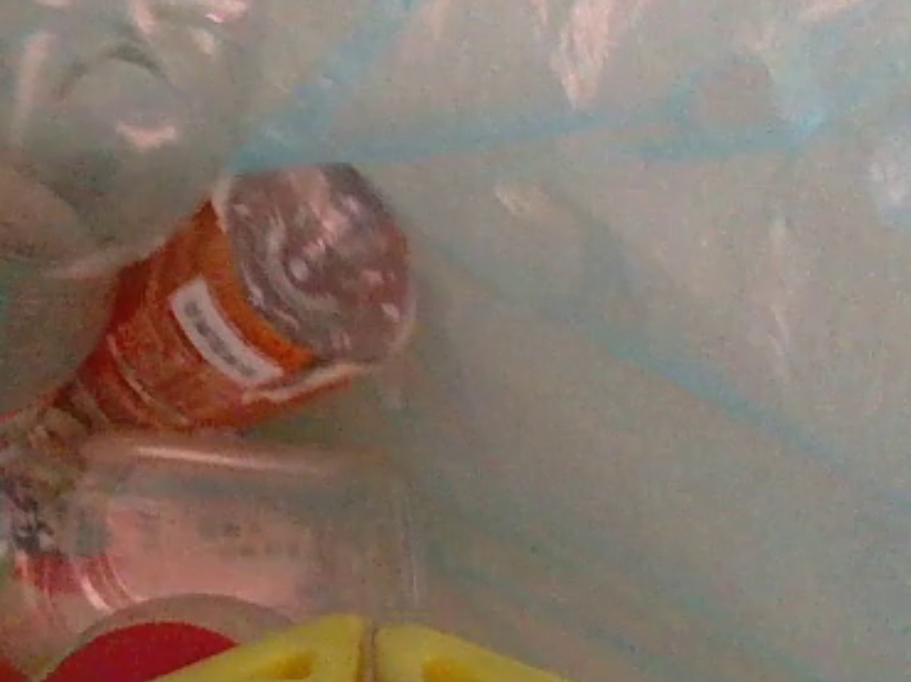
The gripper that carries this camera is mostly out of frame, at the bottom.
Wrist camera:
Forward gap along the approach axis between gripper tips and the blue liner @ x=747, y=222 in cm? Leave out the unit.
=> 10
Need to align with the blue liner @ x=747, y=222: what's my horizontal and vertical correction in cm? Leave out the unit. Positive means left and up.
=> [-7, +1]
